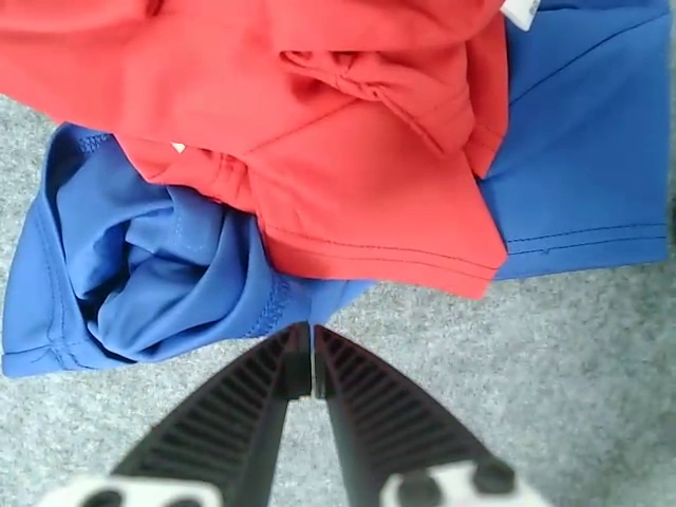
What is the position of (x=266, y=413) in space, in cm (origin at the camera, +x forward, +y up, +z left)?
(9.7, -3.2, 1.4)

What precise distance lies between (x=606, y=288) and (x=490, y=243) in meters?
0.066

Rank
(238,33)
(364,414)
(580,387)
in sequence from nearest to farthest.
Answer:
(364,414)
(238,33)
(580,387)

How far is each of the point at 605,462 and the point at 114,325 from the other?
24.3cm

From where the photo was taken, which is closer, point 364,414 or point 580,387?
point 364,414

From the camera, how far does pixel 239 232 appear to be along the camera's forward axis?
167 mm

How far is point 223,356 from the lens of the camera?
0.237 meters

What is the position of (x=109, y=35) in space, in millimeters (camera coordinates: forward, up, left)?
(158, 72, 75)

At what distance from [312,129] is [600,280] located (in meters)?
0.152

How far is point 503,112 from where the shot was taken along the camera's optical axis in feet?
0.600

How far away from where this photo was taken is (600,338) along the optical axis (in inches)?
8.92

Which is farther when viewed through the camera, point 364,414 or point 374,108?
point 374,108

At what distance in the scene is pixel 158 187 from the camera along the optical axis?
16.3 cm

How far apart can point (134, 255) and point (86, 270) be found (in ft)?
0.058

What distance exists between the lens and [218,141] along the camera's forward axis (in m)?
0.157

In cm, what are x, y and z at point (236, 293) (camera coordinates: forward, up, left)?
(15.0, -1.2, 3.1)

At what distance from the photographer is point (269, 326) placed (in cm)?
15.6

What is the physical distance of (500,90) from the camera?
178 millimetres

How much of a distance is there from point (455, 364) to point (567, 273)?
0.221 ft

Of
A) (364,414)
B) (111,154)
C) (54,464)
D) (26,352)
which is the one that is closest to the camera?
(364,414)

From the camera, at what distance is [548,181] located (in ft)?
0.656

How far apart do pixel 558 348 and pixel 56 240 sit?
0.225 meters

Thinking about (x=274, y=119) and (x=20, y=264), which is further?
(x=20, y=264)
